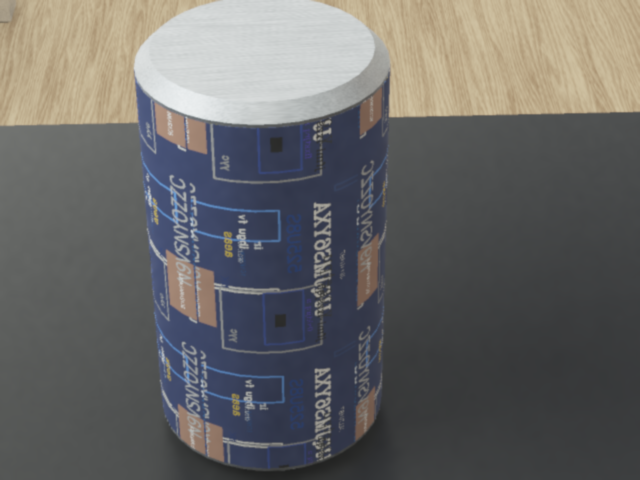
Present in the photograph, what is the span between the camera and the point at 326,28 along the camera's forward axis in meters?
0.39

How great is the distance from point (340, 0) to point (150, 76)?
1.74 meters

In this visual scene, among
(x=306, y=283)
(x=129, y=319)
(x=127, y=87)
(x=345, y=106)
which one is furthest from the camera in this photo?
(x=127, y=87)

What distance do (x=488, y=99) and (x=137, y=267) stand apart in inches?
54.55

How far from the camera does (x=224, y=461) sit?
421 millimetres

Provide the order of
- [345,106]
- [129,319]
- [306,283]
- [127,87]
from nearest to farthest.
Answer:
[345,106] < [306,283] < [129,319] < [127,87]

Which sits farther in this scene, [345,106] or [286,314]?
[286,314]

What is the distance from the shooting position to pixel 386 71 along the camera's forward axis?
0.38 meters

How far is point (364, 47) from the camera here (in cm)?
37.8

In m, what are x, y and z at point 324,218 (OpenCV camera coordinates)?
(0.001, -0.005, 0.375)

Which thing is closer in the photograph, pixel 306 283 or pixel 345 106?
pixel 345 106

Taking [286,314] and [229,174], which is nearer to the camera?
[229,174]

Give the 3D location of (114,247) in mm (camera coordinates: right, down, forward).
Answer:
(-72, 3, 517)

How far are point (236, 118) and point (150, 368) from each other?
13.3 cm

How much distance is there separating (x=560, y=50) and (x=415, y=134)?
56.07 inches

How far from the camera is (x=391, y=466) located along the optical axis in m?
0.43

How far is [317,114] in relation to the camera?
0.36m

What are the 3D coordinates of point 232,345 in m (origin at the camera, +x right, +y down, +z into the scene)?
(-0.023, 0.028, 0.395)

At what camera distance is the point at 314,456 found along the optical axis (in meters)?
0.42

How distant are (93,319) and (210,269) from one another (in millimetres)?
112

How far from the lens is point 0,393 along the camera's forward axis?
1.489ft

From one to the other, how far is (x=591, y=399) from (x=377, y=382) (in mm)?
69

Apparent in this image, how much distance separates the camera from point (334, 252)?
1.257 feet
